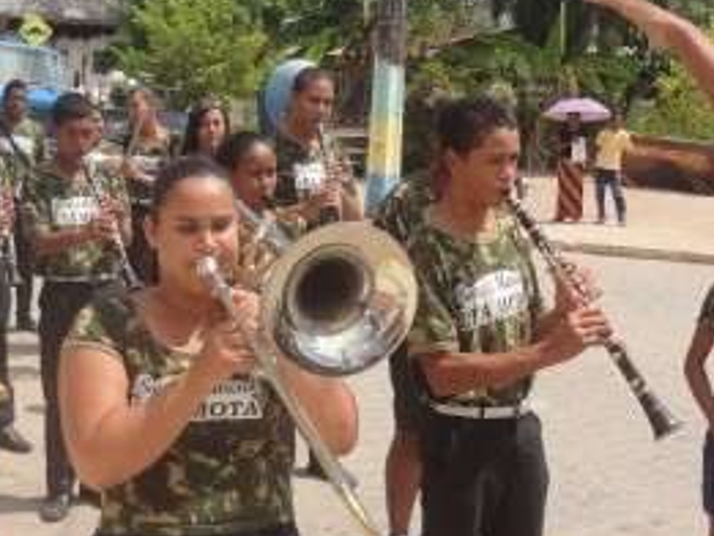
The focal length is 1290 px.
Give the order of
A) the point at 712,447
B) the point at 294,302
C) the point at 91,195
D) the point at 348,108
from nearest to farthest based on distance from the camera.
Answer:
the point at 294,302 < the point at 712,447 < the point at 91,195 < the point at 348,108

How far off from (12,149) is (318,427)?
16.4ft

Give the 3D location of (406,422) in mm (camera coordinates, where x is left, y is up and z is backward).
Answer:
(-200, -639, -5323)

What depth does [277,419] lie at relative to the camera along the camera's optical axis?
275 cm

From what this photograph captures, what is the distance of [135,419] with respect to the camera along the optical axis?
2432 millimetres

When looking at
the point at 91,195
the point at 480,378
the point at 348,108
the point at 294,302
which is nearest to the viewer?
the point at 294,302

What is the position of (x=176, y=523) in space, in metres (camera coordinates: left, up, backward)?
(0.37, -0.53, -2.63)

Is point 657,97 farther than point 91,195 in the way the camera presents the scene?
Yes

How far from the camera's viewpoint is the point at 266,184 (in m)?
5.92

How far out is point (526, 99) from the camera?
2890 centimetres

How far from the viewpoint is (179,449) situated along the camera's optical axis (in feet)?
8.71

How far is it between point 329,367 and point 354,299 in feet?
0.58

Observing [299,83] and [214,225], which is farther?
[299,83]

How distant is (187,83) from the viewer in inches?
1257

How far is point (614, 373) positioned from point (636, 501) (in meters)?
2.99

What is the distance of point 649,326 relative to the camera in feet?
39.1

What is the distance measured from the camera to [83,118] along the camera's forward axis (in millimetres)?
6340

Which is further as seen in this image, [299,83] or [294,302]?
[299,83]

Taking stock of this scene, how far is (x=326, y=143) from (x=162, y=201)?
3.97 metres

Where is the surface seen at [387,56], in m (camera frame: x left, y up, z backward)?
(-0.37, 2.73, -16.91)

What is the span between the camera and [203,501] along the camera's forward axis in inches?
104

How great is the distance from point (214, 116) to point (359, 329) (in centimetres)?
468

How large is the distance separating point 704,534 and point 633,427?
199 centimetres
